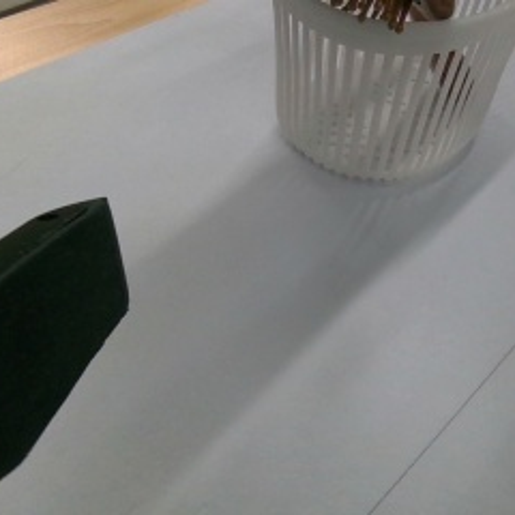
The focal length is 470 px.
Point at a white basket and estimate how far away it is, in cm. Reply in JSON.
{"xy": [380, 104], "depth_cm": 19.5}
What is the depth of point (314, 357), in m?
0.19
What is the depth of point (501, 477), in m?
0.17
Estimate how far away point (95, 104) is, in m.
0.27
